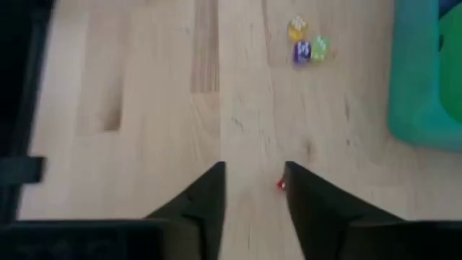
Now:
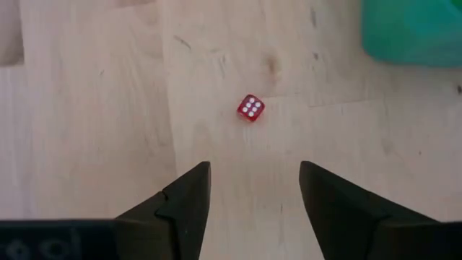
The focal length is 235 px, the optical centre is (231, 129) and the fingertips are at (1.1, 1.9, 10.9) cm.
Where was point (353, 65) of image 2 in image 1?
[383, 149]
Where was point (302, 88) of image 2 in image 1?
[335, 170]
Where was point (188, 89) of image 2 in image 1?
[238, 160]
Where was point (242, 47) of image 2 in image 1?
[285, 131]
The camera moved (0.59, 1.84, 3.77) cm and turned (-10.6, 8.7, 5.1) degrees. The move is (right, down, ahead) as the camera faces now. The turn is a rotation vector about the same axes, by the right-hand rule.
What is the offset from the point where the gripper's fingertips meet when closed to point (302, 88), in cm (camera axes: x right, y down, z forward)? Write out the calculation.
In image 1: (335, 170)
Lens distortion: small
Corrected for the turn = (335, 170) rotated by (10.6, -8.7, -5.1) degrees = (295, 118)
Shift in y = 118 - 88 = 30 px
Pixels from centre = 118 - 129 = -11 px
Depth = (focal length * move down - pixels from centre * move ahead) / shift = (235 * 1.84 - (-11) * 3.77) / 30 = (432.4 - (-41.47)) / 30 = 473.87 / 30 = 15.8 cm
Right of the camera = (x - centre x) * depth / focal length = (302 - 231) * 15.8 / 235 = 4.8 cm
Down from the camera = (y - centre y) * depth / focal length = (88 - 129) * 15.8 / 235 = -2.8 cm
From the fingertips = (right, down, depth) - fingertips = (4.8, -2.8, 15.8) - (1.1, 1.9, 10.9) = (3.7, -4.7, 4.9) cm
Would closing now pinch that exact spot? no
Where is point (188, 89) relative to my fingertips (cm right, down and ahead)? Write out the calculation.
In image 1: (238, 160)
Lens distortion: small
Corrected for the turn = (238, 160) rotated by (10.6, -8.7, -5.1) degrees = (203, 117)
Shift in y = 117 - 89 = 28 px
Pixels from centre = 117 - 129 = -12 px
Depth = (focal length * move down - pixels from centre * move ahead) / shift = (235 * 1.84 - (-12) * 3.77) / 28 = (432.4 - (-45.24)) / 28 = 477.64 / 28 = 17.1 cm
Right of the camera = (x - centre x) * depth / focal length = (188 - 231) * 17.1 / 235 = -3.1 cm
Down from the camera = (y - centre y) * depth / focal length = (89 - 129) * 17.1 / 235 = -2.9 cm
From the fingertips = (right, down, depth) - fingertips = (-3.1, -2.9, 17.1) - (1.1, 1.9, 10.9) = (-4.2, -4.8, 6.2) cm
Would closing now pinch that exact spot? no
